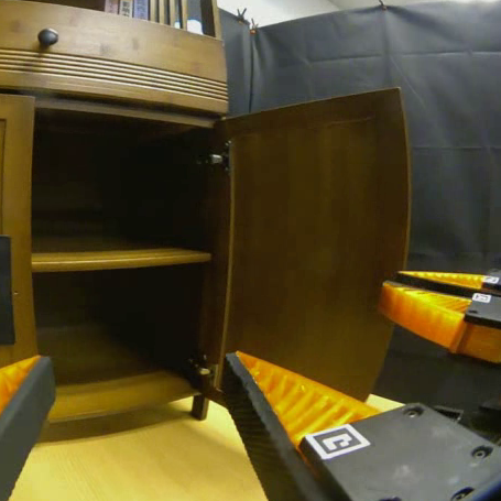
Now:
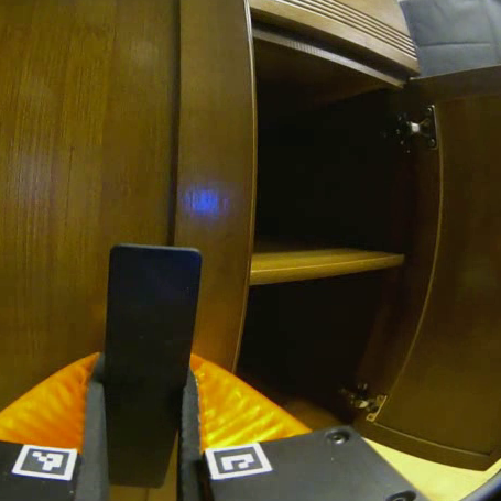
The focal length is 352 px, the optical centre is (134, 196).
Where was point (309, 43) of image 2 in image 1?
[121, 107]
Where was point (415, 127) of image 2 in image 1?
[217, 158]
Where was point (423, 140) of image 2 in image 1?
[221, 168]
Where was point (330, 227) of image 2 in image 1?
[167, 232]
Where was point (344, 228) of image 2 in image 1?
[175, 233]
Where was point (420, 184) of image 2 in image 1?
[219, 201]
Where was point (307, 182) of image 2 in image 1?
[154, 197]
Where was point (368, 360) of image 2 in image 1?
[200, 334]
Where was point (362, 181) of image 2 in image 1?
[185, 198]
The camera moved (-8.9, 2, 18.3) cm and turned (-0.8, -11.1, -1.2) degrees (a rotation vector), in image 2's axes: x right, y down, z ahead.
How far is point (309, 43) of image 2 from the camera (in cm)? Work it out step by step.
Same point in image 1: (121, 107)
Lens distortion: too large to triangulate
Estimated depth ~ 27.1 cm
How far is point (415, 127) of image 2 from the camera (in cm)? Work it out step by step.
Same point in image 1: (217, 158)
Lens distortion: too large to triangulate
Estimated depth ~ 28.7 cm
